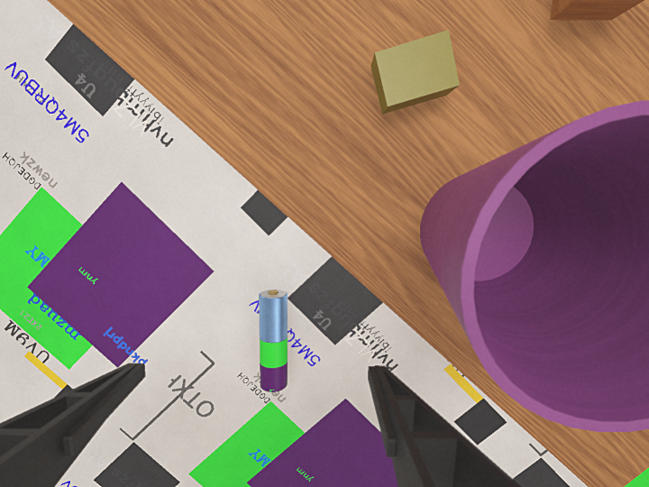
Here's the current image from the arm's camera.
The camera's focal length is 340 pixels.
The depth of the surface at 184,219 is 17 centimetres.
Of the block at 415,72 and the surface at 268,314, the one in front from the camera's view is the block at 415,72.
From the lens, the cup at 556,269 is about 15 centimetres away.
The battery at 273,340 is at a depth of 17 centimetres.
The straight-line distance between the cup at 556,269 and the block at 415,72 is 10 centimetres.
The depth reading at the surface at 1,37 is 16 centimetres.
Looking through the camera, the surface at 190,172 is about 17 centimetres away.
